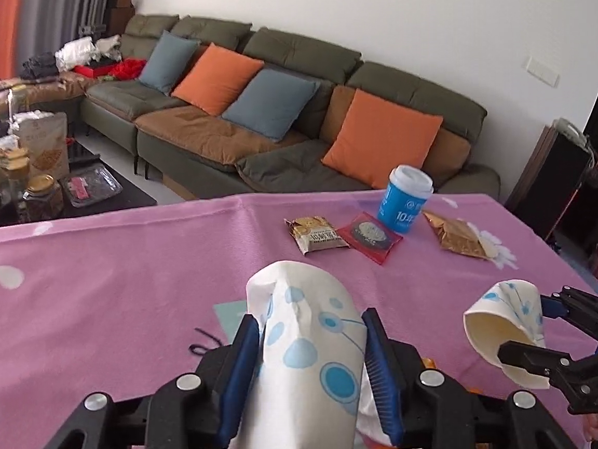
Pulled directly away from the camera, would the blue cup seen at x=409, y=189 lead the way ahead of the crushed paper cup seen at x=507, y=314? yes
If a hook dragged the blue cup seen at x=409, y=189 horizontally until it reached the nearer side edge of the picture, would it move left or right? right
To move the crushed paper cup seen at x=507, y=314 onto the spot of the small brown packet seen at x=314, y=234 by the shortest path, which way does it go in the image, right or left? left
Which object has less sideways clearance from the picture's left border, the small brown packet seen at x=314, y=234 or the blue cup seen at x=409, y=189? the small brown packet
